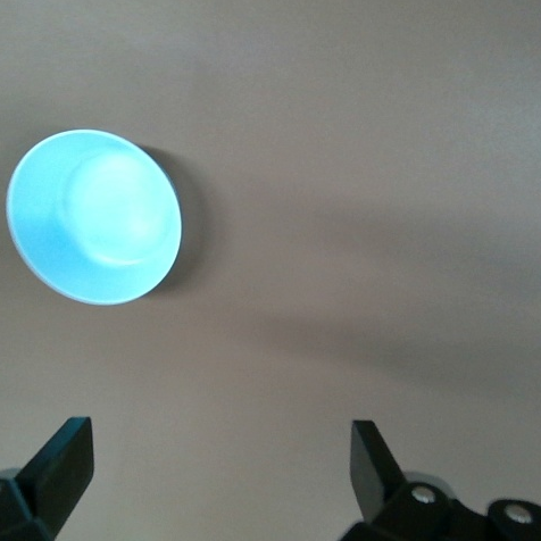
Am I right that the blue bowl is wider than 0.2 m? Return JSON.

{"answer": false}

